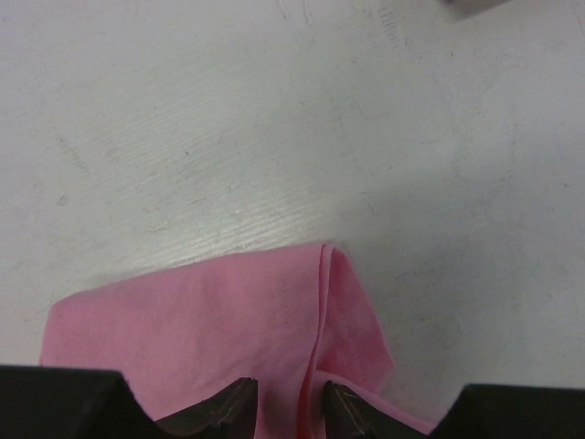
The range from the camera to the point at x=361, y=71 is 6.1 inches.
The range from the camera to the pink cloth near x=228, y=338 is 5.2 inches.
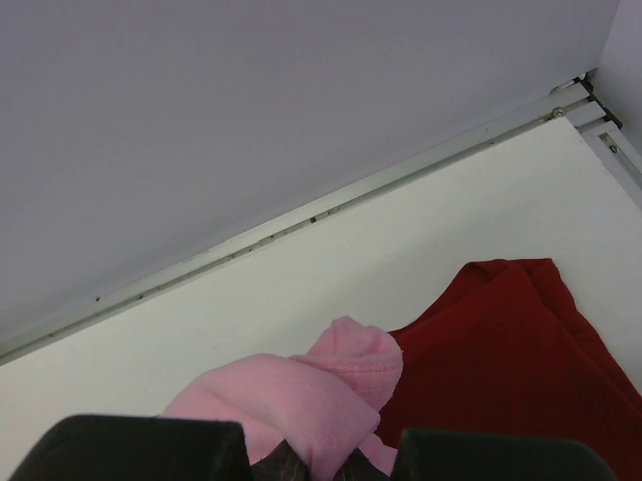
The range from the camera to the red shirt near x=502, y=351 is 12.5 inches.
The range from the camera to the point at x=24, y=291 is 20.3 inches.
